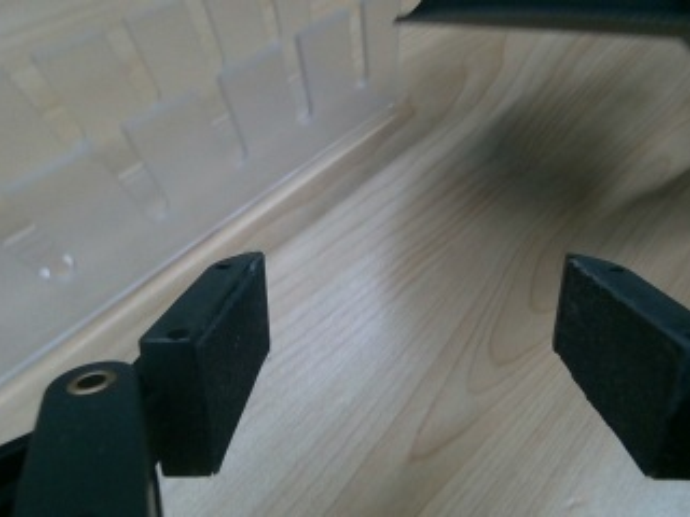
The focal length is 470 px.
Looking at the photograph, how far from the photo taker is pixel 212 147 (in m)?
0.183

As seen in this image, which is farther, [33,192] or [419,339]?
[419,339]

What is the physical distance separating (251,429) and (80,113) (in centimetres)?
15.2

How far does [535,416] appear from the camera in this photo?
15.6 centimetres

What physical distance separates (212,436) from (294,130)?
0.537ft

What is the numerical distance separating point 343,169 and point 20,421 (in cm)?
16.6

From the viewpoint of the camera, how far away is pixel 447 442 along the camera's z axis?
0.502 ft

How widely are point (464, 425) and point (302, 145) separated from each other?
14.3cm

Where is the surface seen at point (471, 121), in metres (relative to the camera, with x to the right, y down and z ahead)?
(0.070, -0.076, 0.254)

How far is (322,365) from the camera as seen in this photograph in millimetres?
172

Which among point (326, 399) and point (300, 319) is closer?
point (326, 399)

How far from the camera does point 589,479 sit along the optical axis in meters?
0.143

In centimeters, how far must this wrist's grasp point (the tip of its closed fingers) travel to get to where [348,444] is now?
7.2

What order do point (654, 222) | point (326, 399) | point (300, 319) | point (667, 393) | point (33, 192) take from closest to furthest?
point (667, 393)
point (33, 192)
point (326, 399)
point (300, 319)
point (654, 222)

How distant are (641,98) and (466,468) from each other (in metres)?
0.239

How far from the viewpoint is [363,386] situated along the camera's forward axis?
0.545 feet

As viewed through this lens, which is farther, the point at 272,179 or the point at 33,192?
the point at 272,179

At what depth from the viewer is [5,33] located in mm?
331

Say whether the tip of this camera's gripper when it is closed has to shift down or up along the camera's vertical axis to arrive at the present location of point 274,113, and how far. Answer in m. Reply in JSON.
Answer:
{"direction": "up", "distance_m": 0.067}

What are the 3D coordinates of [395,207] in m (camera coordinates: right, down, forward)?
(0.024, -0.024, 0.217)

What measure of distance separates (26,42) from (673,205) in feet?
1.325

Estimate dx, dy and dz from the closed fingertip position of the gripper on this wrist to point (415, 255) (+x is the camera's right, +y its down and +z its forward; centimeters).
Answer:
(1.5, -0.8, 8.9)

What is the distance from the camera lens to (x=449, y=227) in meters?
0.209

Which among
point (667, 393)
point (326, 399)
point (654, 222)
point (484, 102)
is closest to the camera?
point (667, 393)

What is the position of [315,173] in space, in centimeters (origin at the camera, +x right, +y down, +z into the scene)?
(-1.4, -4.2, 23.4)

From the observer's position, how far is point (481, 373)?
167 millimetres

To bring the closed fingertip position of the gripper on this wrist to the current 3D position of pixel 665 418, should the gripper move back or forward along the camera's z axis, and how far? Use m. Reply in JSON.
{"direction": "back", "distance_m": 0.044}
